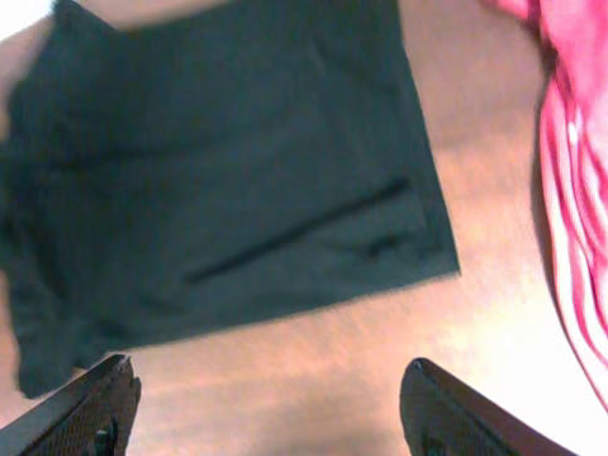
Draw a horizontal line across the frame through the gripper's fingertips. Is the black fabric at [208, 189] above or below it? Above.
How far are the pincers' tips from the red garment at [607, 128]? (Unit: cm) ~39.3 cm.
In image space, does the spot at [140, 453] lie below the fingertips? Yes.
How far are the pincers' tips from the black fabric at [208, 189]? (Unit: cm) ~40.3 cm.
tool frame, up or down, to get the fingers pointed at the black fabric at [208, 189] Down.
